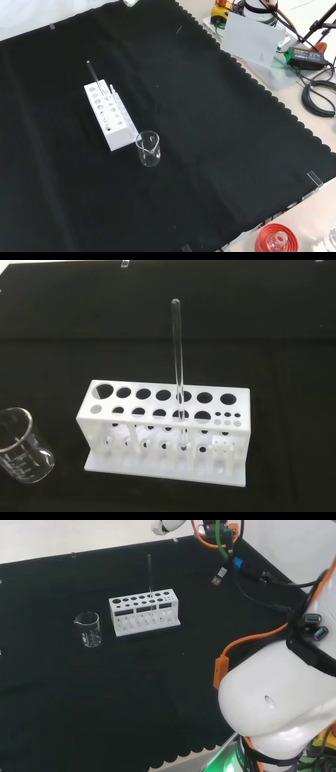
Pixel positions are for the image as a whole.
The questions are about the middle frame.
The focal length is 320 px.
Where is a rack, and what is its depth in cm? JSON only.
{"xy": [167, 433], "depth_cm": 49.8}
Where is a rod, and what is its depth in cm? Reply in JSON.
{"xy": [178, 365], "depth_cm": 36.5}
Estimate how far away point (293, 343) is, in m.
0.622
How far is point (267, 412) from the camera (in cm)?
51.9
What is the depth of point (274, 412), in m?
0.518
